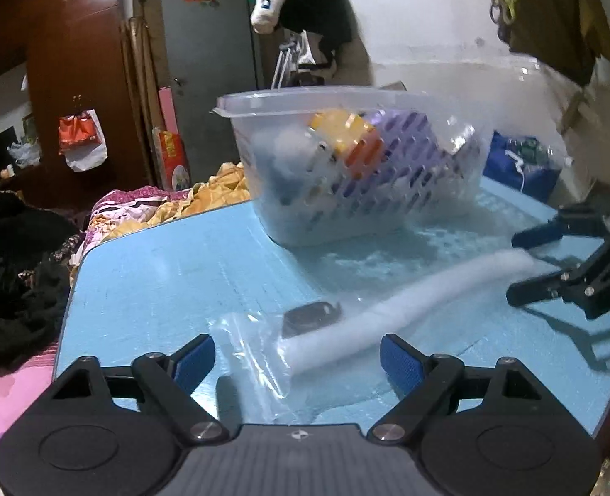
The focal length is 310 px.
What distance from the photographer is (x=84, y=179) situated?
183.8 centimetres

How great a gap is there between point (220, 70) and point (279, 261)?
8.525ft

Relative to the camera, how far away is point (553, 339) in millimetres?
156

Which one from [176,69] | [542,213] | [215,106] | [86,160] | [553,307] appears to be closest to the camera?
[553,307]

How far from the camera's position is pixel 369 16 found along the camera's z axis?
1.049m

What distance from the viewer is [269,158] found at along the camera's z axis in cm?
21.9

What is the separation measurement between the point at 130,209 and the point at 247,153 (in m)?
0.973

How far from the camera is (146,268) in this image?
0.249m

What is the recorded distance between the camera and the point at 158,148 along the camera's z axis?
2.185m

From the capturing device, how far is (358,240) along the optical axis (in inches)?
10.78

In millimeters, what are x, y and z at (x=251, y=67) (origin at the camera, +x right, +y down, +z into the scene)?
(-455, -1602, 2365)

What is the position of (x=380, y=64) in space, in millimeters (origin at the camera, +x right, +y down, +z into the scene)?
(323, -781, 1118)

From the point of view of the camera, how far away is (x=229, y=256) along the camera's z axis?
25.9 cm

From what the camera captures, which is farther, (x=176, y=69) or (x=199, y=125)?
(x=199, y=125)

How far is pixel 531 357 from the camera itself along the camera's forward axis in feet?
0.484

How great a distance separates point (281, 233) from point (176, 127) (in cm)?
249.0

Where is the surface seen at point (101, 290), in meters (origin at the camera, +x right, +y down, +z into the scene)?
(-0.175, 0.034, 0.224)

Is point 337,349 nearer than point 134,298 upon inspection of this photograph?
Yes

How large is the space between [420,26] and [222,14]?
1.959 meters

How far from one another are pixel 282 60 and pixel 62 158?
1714mm

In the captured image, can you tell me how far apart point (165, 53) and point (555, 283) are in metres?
2.734

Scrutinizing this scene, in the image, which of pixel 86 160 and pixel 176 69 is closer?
pixel 86 160

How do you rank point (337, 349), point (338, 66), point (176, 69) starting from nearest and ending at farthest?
point (337, 349), point (338, 66), point (176, 69)
